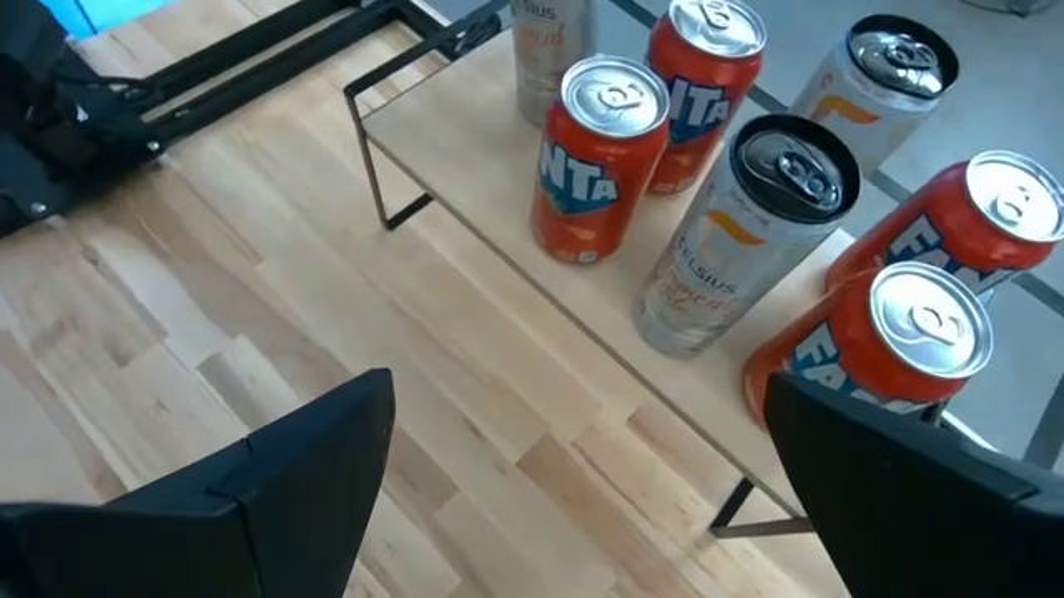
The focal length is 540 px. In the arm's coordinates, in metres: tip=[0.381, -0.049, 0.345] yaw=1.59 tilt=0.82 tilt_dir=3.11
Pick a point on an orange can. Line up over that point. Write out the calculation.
Orange can: pixel (607, 130)
Going straight down, the gripper lands at: (531, 519)
Error right in the picture ≈ 0.025 m
Error up in the picture ≈ 0.155 m
Picture right, in the arm's axes = (cos(yaw), sin(yaw)) = (cos(1.59), sin(1.59)) = (-0.019, 1.000)
Picture up, in the arm's axes = (-sin(yaw), cos(yaw)) = (-1.000, -0.019)
Move = error right * picture right + error up * picture up = 0.025 * (-0.019, 1.000) + 0.155 * (-1.000, -0.019) = (-0.155, 0.022) m
Goal = tip + move = (0.381, -0.049) + (-0.155, 0.022) = (0.226, -0.027) m
Length of the move = sqrt((-0.155)^2 + 0.022^2) = 0.157 m
Lined up before moving (within 0.02 m)? 0.157 >= 0.02, so no
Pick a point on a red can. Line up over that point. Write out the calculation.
Red can: pixel (707, 35)
Going straight down, the gripper lands at: (531, 519)
Error right in the picture ≈ 0.083 m
Error up in the picture ≈ 0.225 m
Picture right, in the arm's axes = (cos(yaw), sin(yaw)) = (cos(1.59), sin(1.59)) = (-0.019, 1.000)
Picture up, in the arm's axes = (-sin(yaw), cos(yaw)) = (-1.000, -0.019)
Move = error right * picture right + error up * picture up = 0.083 * (-0.019, 1.000) + 0.225 * (-1.000, -0.019) = (-0.227, 0.079) m
Goal = tip + move = (0.381, -0.049) + (-0.227, 0.079) = (0.154, 0.030) m
Length of the move = sqrt((-0.227)^2 + 0.079^2) = 0.240 m
Lined up before moving (within 0.02 m)? 0.240 >= 0.02, so no
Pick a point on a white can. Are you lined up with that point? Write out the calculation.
White can: pixel (881, 82)
Going straight down, the gripper lands at: (531, 519)
Error right in the picture ≈ 0.148 m
Error up in the picture ≈ 0.165 m
Picture right, in the arm's axes = (cos(yaw), sin(yaw)) = (cos(1.59), sin(1.59)) = (-0.019, 1.000)
Picture up, in the arm's axes = (-sin(yaw), cos(yaw)) = (-1.000, -0.019)
Move = error right * picture right + error up * picture up = 0.148 * (-0.019, 1.000) + 0.165 * (-1.000, -0.019) = (-0.168, 0.145) m
Goal = tip + move = (0.381, -0.049) + (-0.168, 0.145) = (0.213, 0.096) m
Length of the move = sqrt((-0.168)^2 + 0.145^2) = 0.222 m
Lined up (within 0.02 m)? 0.222 >= 0.02, so no
